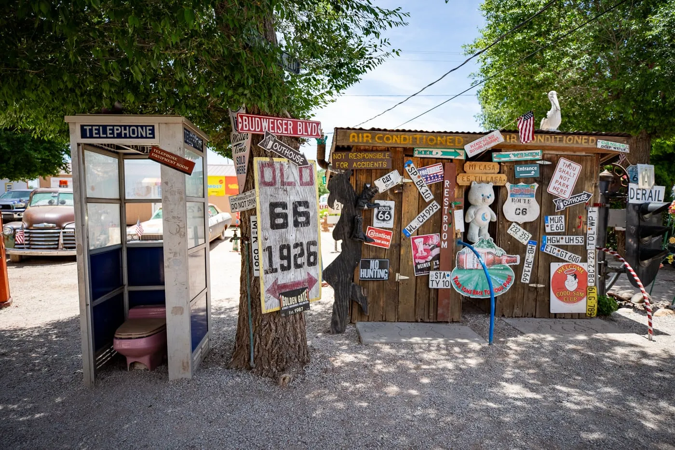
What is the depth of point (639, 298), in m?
6.816
